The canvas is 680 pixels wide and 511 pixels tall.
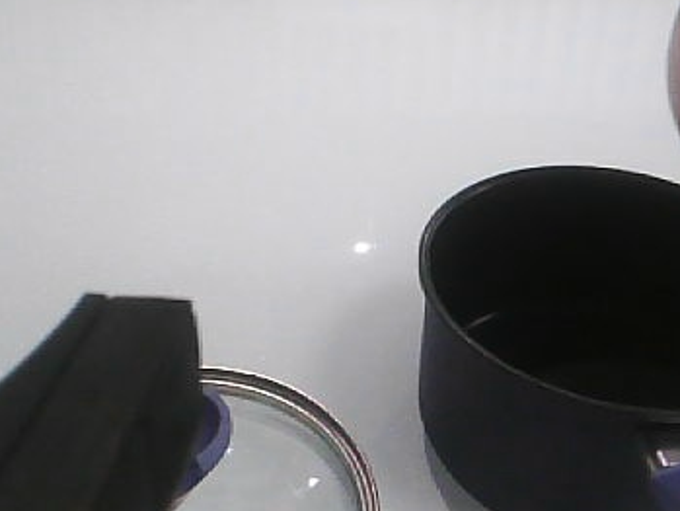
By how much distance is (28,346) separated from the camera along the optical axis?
0.49 metres

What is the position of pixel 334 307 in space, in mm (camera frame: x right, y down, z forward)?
(-3, 27, 510)

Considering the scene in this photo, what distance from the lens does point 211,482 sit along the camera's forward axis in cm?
42.2

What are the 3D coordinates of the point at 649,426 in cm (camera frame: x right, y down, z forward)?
(10.7, 5.9, 33.1)

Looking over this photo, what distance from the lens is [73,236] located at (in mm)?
560

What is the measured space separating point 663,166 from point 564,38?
0.22 metres

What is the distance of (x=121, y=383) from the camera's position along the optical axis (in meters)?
0.09

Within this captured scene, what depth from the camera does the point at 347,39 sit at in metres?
0.79

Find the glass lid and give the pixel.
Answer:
(267, 502)

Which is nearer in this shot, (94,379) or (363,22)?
(94,379)

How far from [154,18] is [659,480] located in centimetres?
61.6

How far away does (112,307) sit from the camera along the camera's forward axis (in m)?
0.10

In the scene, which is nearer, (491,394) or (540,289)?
(491,394)

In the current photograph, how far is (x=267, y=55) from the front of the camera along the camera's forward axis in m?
0.76

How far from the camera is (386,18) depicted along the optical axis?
2.725 feet

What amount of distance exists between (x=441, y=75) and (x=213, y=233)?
0.882 feet

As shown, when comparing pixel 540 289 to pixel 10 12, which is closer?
pixel 540 289

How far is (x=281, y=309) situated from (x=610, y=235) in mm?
173
